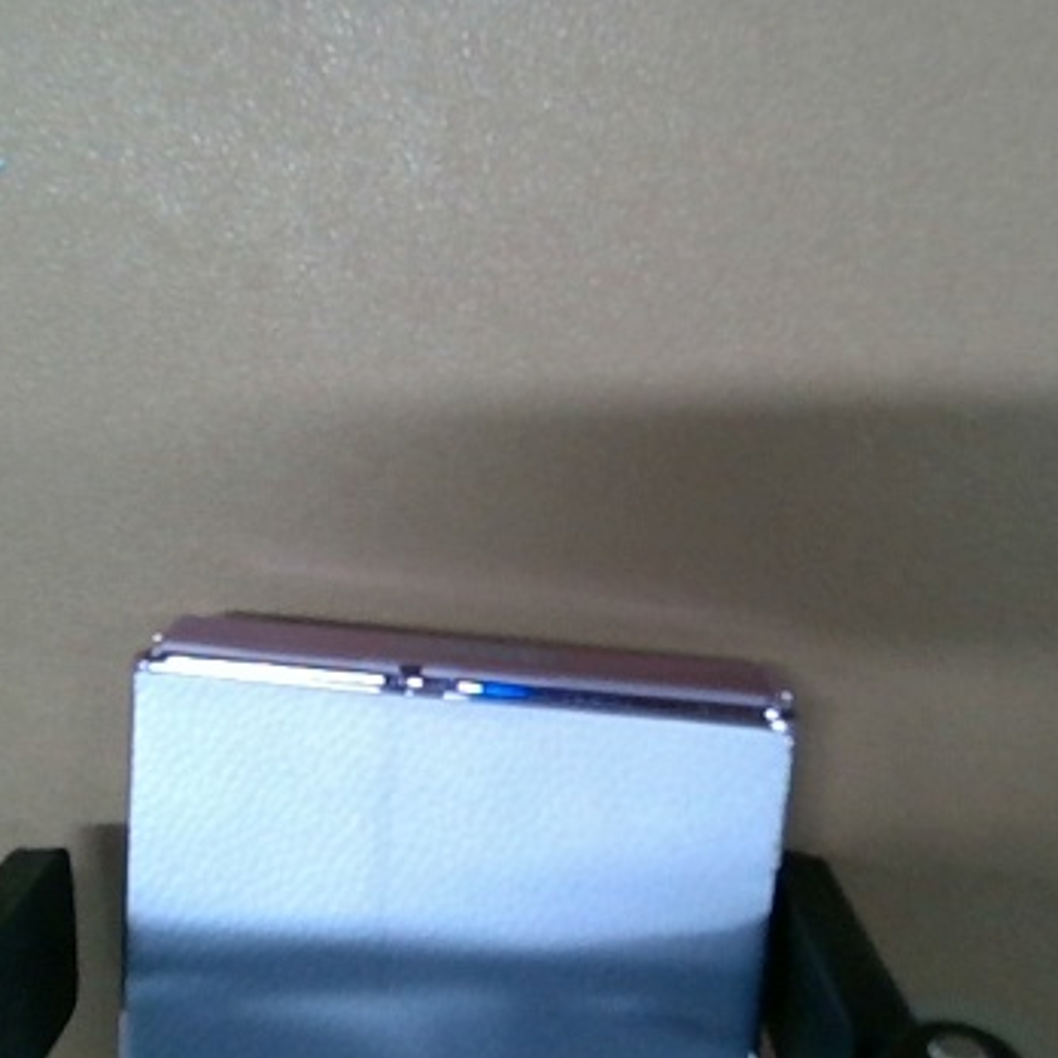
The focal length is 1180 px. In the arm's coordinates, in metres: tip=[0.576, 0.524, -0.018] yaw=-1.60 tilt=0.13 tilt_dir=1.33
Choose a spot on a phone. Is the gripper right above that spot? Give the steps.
Phone: at (460, 925)
Where the gripper would land: (431, 886)
Gap right in the picture ≈ 0.010 m
Gap up in the picture ≈ 0.011 m, after correcting for the viewing angle (in raw pixels, the point is below the landing spot)
Picture right, in the arm's axes = (cos(yaw), sin(yaw)) = (cos(-1.60), sin(-1.60)) = (-0.029, -1.000)
Picture up, in the arm's axes = (-sin(yaw), cos(yaw)) = (1.000, -0.029)
Move = gap right * picture right + gap up * picture up = 0.010 * (-0.029, -1.000) + 0.011 * (1.000, -0.029) = (0.011, -0.010) m
New position = tip + move = (0.576, 0.524) + (0.011, -0.010) = (0.587, 0.514) m
Length of the move = sqrt(0.011^2 + (-0.010)^2) = 0.015 m
Lined up (within 0.02 m)? 0.015 < 0.02, so yes
